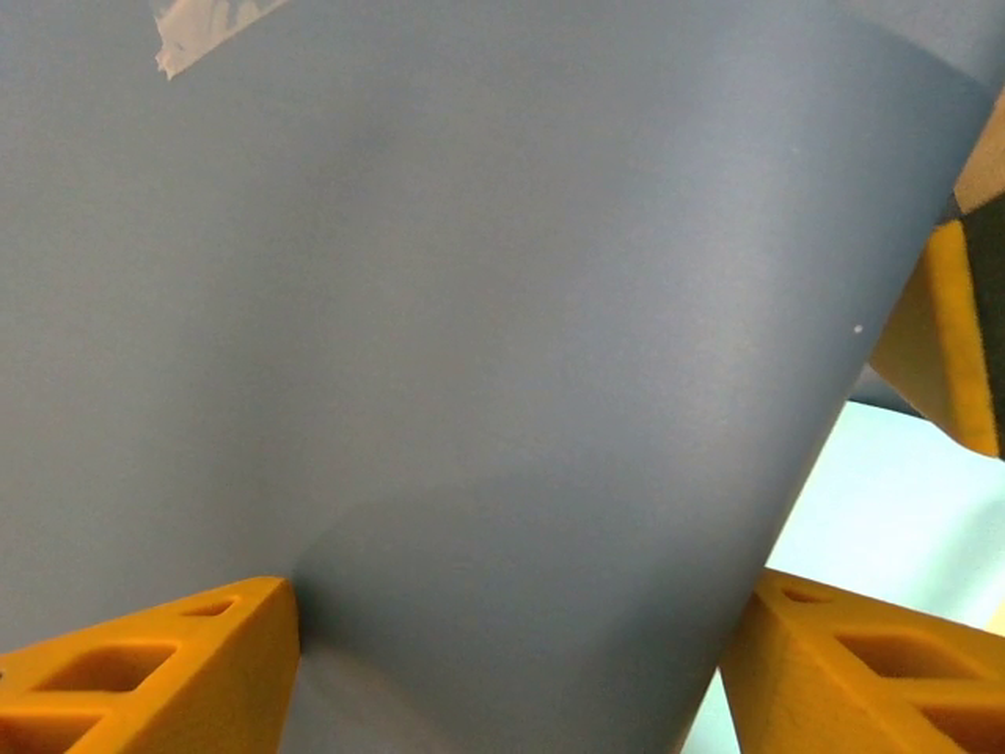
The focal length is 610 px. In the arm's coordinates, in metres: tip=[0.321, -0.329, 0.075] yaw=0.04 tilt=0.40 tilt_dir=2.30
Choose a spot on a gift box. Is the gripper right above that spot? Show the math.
Gift box: pixel (946, 338)
Going straight down, the gripper lands at: (501, 596)
Gap right in the image: about 0.063 m
Gap up in the image: about 0.040 m
Image right, in the arm's axes = (cos(yaw), sin(yaw)) = (cos(0.04), sin(0.04)) = (0.999, 0.040)
Image up, in the arm's axes = (-sin(yaw), cos(yaw)) = (-0.040, 0.999)
Move = gap right * image right + gap up * image up = 0.063 * (0.999, 0.040) + 0.040 * (-0.040, 0.999) = (0.061, 0.042) m
Target = tip + move = (0.321, -0.329) + (0.061, 0.042) = (0.382, -0.287) m
Distance to move = sqrt(0.061^2 + 0.042^2) = 0.074 m
Lined up (within 0.02 m)? 0.074 >= 0.02, so no
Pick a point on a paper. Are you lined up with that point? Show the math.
Paper: pixel (471, 314)
Going straight down, the gripper lands at: (501, 596)
Gap right in the image: about -0.003 m
Gap up in the image: about 0.043 m
Image right, in the arm's axes = (cos(yaw), sin(yaw)) = (cos(0.04), sin(0.04)) = (0.999, 0.040)
Image up, in the arm's axes = (-sin(yaw), cos(yaw)) = (-0.040, 0.999)
Move = gap right * image right + gap up * image up = -0.003 * (0.999, 0.040) + 0.043 * (-0.040, 0.999) = (-0.005, 0.043) m
Target = tip + move = (0.321, -0.329) + (-0.005, 0.043) = (0.316, -0.286) m
Distance to move = sqrt((-0.005)^2 + 0.043^2) = 0.043 m
Lined up (within 0.02 m)? 0.043 >= 0.02, so no
